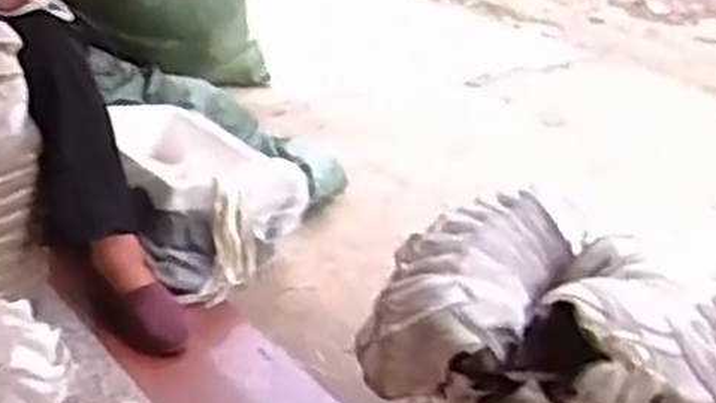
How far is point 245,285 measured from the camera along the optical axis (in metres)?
1.554

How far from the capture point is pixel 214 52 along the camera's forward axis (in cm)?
229.9

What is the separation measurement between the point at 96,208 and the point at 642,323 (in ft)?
2.546

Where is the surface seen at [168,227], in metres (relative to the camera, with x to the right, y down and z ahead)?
(-0.288, 0.039, 1.473)

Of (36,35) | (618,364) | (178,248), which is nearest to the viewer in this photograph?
(618,364)

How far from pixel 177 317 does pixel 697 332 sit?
2.347 ft

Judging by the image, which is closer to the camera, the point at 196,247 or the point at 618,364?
the point at 618,364

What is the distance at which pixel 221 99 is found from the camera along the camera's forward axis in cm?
191.6

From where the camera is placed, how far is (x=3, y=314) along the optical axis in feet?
4.051

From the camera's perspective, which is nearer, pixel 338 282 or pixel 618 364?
pixel 618 364

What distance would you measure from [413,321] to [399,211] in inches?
34.04

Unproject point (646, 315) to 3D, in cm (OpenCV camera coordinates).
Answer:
(27.2, 10.8, 100.5)

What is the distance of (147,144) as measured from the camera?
1.750m

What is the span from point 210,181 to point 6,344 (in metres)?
0.446

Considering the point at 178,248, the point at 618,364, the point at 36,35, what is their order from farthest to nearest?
the point at 178,248, the point at 36,35, the point at 618,364

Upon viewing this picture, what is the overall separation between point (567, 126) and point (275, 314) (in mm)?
1232

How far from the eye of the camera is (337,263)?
5.585ft

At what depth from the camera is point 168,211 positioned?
146.6 centimetres

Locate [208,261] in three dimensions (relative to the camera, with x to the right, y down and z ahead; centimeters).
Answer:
(-23.1, 9.2, 150.2)

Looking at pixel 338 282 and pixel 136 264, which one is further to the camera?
pixel 338 282

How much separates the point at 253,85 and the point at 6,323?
51.31 inches

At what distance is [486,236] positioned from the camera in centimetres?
115.1

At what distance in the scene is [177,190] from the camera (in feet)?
4.829
